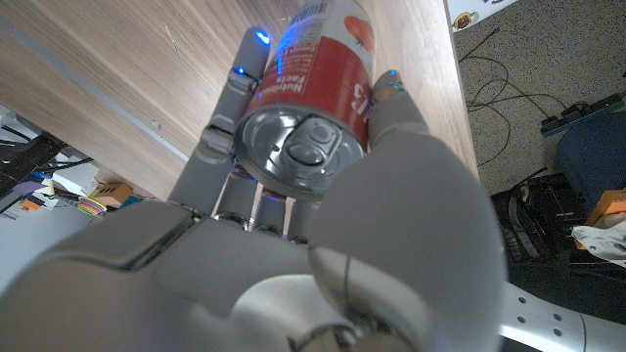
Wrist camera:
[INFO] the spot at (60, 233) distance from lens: 157.9 cm
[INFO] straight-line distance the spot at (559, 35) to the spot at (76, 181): 173.0 cm
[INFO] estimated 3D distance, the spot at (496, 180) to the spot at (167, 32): 186.2 cm
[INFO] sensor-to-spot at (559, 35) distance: 83.8 cm
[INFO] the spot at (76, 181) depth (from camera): 62.2 cm
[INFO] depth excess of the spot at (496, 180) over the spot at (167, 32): 119.1 cm
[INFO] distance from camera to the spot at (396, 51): 22.5 cm
